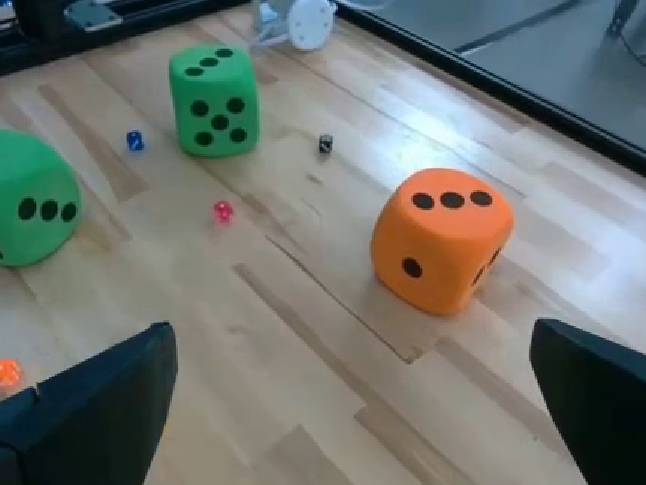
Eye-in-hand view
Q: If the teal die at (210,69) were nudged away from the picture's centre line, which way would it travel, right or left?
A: left
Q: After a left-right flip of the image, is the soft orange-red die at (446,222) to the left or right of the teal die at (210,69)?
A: left
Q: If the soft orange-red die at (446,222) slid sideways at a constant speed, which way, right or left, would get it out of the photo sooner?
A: right
